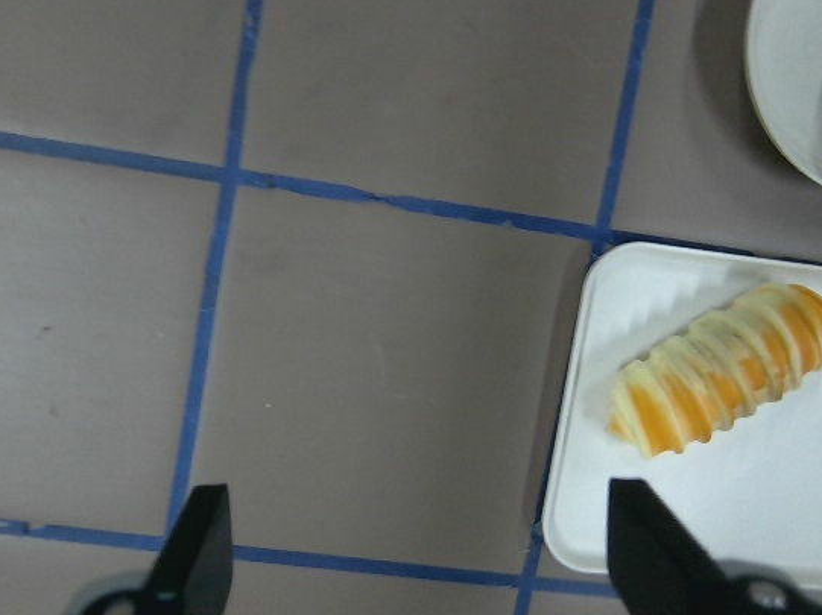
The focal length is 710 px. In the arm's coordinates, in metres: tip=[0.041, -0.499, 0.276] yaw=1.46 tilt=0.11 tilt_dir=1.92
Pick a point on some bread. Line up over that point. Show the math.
Bread: pixel (740, 356)
Going straight down, the gripper lands at: (342, 322)
Error right in the picture ~ 0.234 m
Error up in the picture ~ -0.023 m
Picture right, in the arm's axes = (cos(yaw), sin(yaw)) = (cos(1.46), sin(1.46)) = (0.111, 0.994)
Picture up, in the arm's axes = (-sin(yaw), cos(yaw)) = (-0.994, 0.111)
Move = error right * picture right + error up * picture up = 0.234 * (0.111, 0.994) + (-0.023) * (-0.994, 0.111) = (0.049, 0.230) m
Target = tip + move = (0.041, -0.499) + (0.049, 0.230) = (0.090, -0.269) m
Distance to move = sqrt(0.049**2 + 0.230**2) = 0.235 m
Lined up already (within 0.02 m)? 0.235 >= 0.02, so no
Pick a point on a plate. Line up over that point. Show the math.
Plate: pixel (760, 489)
Going straight down, the gripper lands at: (342, 322)
Error right in the picture ~ 0.280 m
Error up in the picture ~ -0.126 m
Picture right, in the arm's axes = (cos(yaw), sin(yaw)) = (cos(1.46), sin(1.46)) = (0.111, 0.994)
Picture up, in the arm's axes = (-sin(yaw), cos(yaw)) = (-0.994, 0.111)
Move = error right * picture right + error up * picture up = 0.280 * (0.111, 0.994) + (-0.126) * (-0.994, 0.111) = (0.156, 0.264) m
Target = tip + move = (0.041, -0.499) + (0.156, 0.264) = (0.197, -0.235) m
Distance to move = sqrt(0.156**2 + 0.264**2) = 0.307 m
Lined up already (within 0.02 m)? 0.307 >= 0.02, so no
